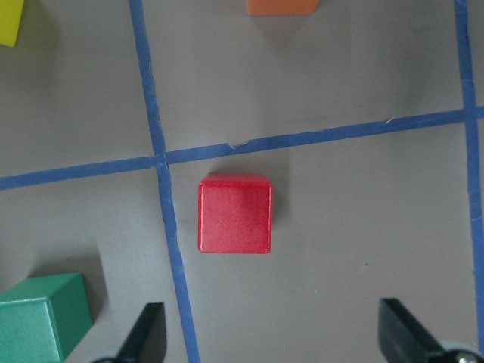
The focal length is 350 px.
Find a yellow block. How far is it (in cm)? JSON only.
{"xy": [7, 15], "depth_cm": 24.7}
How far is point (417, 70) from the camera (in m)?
0.268
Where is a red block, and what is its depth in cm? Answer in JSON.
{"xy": [234, 202], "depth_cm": 23.2}
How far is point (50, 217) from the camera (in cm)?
28.3
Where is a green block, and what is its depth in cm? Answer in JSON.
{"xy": [44, 311], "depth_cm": 24.0}
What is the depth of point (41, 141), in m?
0.275
